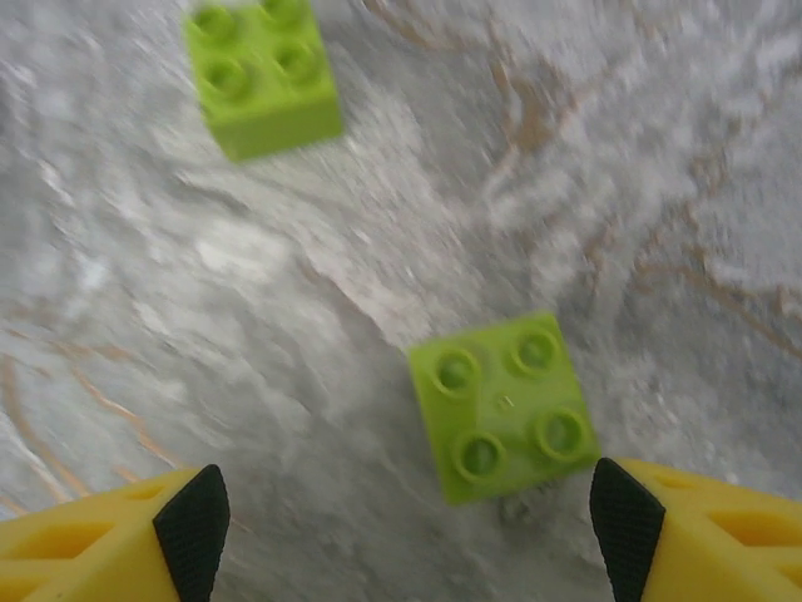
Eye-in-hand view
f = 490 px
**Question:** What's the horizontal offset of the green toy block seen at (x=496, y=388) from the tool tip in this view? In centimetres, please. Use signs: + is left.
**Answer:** -1.8

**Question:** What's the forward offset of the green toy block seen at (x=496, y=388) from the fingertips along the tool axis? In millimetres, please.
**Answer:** 11

